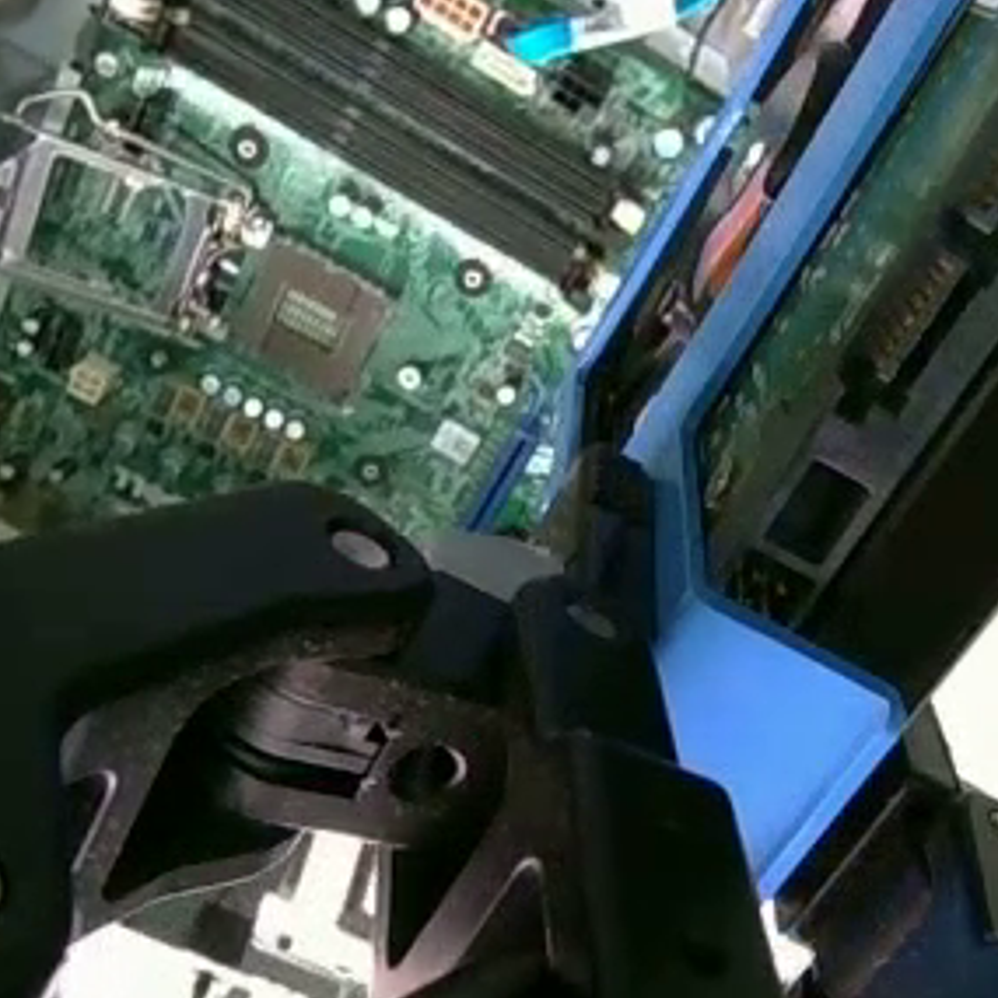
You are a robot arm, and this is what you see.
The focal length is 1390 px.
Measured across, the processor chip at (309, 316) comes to 4.0 cm.
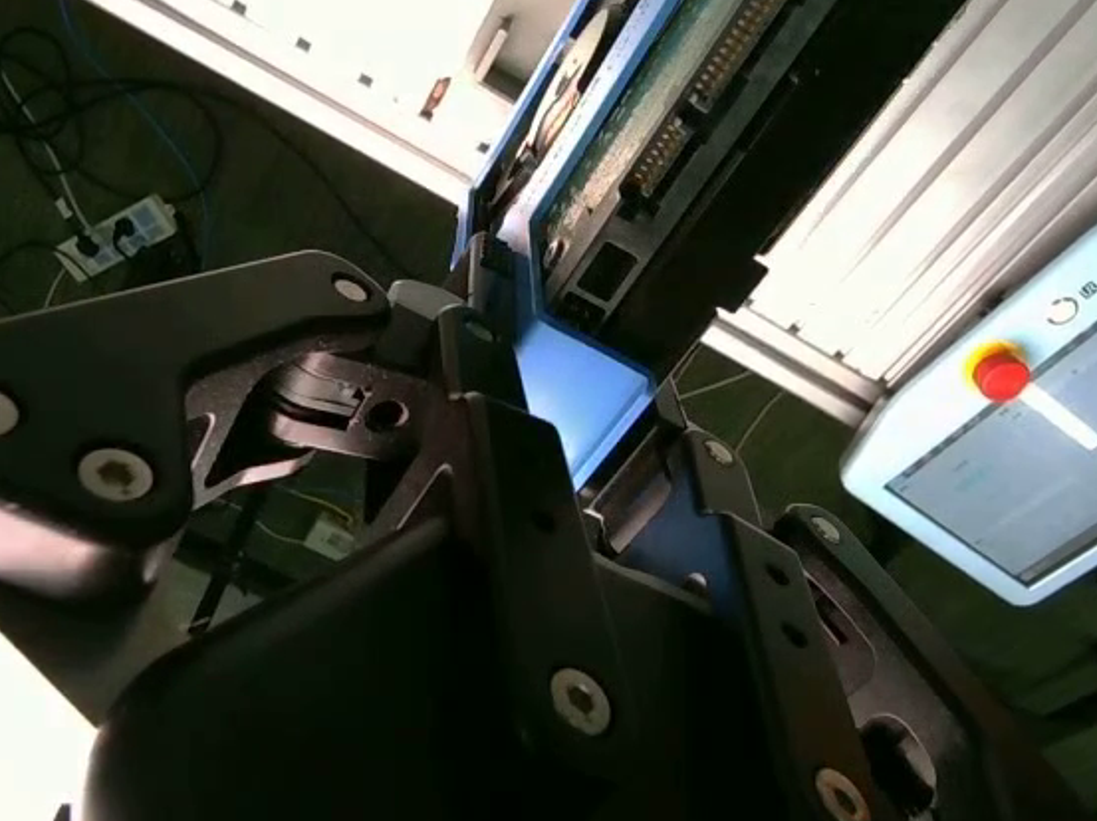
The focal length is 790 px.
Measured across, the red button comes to 2.8 cm.
